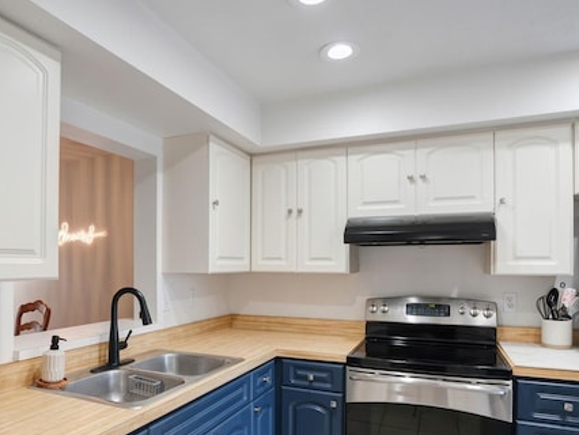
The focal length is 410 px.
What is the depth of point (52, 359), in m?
1.591
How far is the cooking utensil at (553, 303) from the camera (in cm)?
227.9
